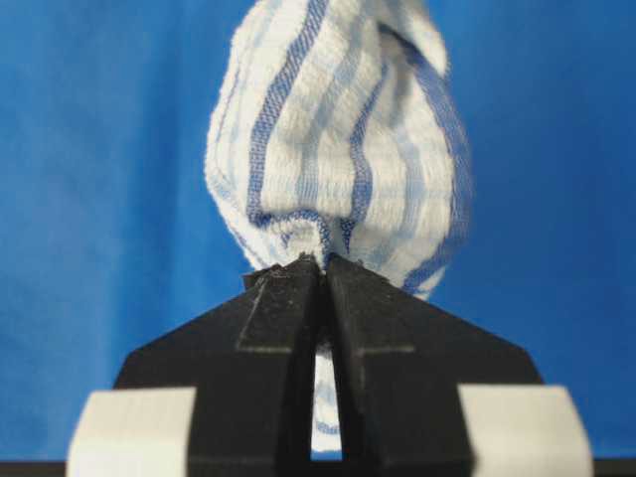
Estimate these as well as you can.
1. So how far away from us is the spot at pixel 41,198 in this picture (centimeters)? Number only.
31.9
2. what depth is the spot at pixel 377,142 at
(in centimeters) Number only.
15.3
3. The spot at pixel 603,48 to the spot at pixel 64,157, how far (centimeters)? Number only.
28.6
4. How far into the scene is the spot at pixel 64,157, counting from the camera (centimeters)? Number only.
32.2
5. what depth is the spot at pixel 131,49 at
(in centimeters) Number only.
33.2
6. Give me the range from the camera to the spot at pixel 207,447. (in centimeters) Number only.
7.7
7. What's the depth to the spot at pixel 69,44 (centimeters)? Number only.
33.1
